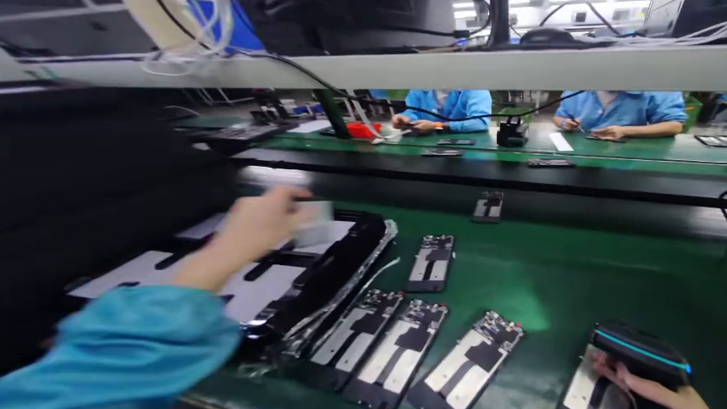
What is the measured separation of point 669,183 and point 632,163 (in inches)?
6.71

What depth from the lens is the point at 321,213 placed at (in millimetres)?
475

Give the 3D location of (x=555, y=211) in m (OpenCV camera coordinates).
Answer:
(0.451, 0.030, 0.551)

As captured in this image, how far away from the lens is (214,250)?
400 millimetres

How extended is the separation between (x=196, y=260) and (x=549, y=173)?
882 millimetres

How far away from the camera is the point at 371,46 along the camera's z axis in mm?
517

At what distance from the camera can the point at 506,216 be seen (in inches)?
23.34

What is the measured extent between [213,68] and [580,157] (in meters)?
0.995

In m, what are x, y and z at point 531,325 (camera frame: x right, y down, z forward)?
(0.238, 0.251, 0.358)

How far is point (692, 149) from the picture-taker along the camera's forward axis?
2.005 ft

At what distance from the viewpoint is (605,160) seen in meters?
0.725

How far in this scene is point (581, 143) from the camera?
0.860 meters

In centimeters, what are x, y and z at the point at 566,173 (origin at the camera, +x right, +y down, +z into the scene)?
(67.2, -14.2, 75.4)

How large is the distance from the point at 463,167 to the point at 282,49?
74.9 centimetres

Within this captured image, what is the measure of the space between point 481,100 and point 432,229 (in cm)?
103.1

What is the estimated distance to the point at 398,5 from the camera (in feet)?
1.633

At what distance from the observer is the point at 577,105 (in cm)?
100.8

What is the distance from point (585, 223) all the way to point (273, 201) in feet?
1.956
